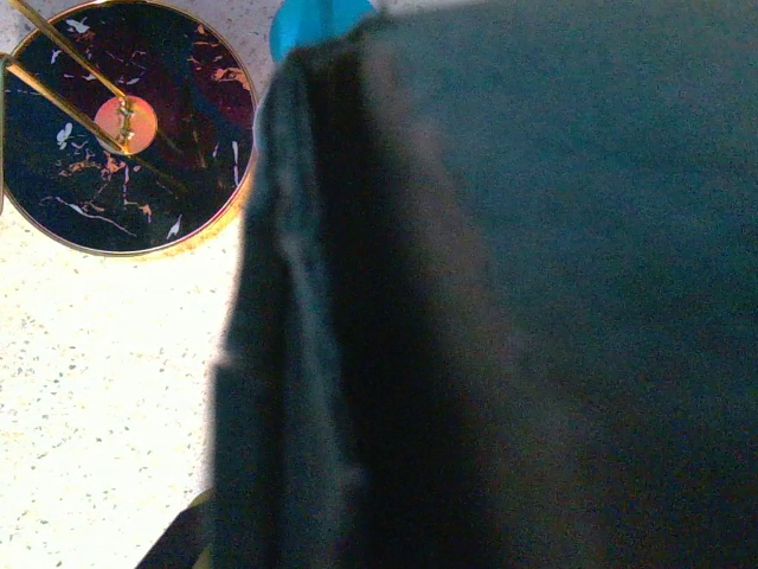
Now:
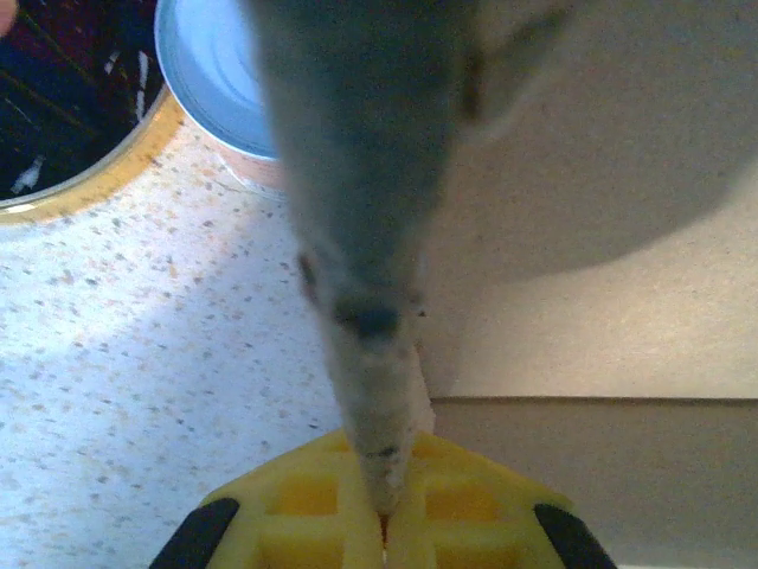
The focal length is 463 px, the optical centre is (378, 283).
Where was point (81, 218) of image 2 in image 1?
[201, 250]
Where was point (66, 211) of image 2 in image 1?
[192, 247]
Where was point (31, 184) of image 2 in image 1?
[175, 232]
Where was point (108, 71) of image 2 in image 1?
[214, 156]
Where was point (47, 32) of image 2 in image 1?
[176, 137]
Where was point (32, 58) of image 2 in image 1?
[169, 154]
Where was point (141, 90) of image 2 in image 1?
[235, 165]
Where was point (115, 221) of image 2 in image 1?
[222, 250]
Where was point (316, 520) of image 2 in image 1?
on the gripper
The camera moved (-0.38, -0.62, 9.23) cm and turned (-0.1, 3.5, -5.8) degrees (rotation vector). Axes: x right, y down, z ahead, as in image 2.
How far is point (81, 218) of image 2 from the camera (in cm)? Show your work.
In image 1: (201, 250)
Lens distortion: small
Without the rotation = (201, 250) rotated by (0.1, -3.5, 5.8) degrees = (172, 229)
Parallax in x = 172 − 81 = 91 px
Pixels from centre = 172 − 378 = -206 px
Depth = (focal length × move right − pixels from centre × move ahead) / parallax = (463 × (-0.38) − (-206) × 9.23) / 91 = (-175.94 − (-1901.38)) / 91 = 1725.44 / 91 = 19.0 cm
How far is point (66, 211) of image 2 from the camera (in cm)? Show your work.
In image 1: (192, 247)
Lens distortion: small
Without the rotation = (192, 247) rotated by (0.1, -3.5, 5.8) degrees = (163, 225)
Parallax in x = 163 − 66 = 97 px
Pixels from centre = 163 − 378 = -215 px
Depth = (focal length × move right − pixels from centre × move ahead) / parallax = (463 × (-0.38) − (-215) × 9.23) / 97 = (-175.94 − (-1984.45)) / 97 = 1808.51 / 97 = 18.6 cm
